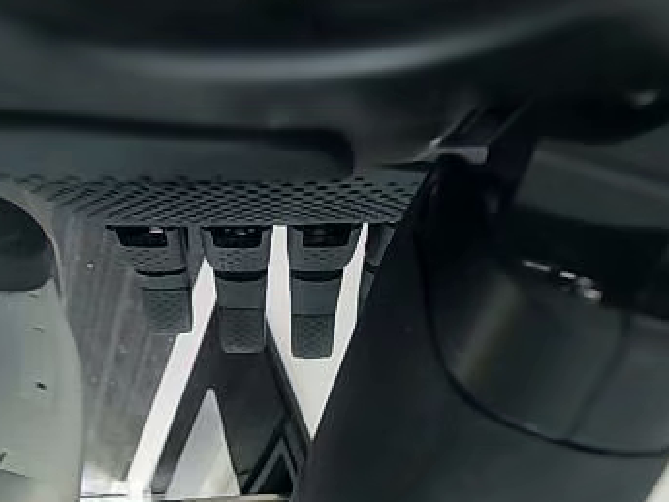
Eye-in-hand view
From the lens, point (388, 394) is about 0.06 metres away.
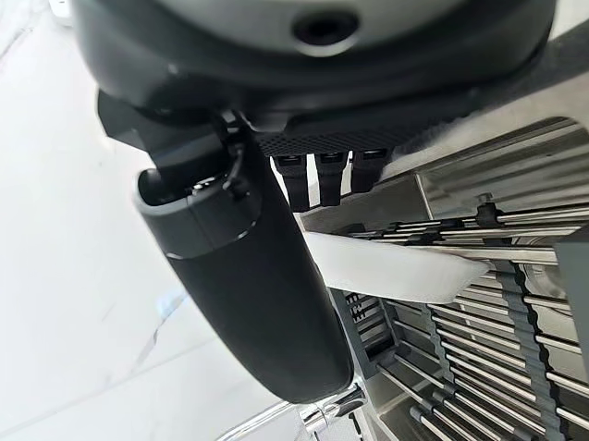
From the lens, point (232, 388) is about 0.47 metres away.
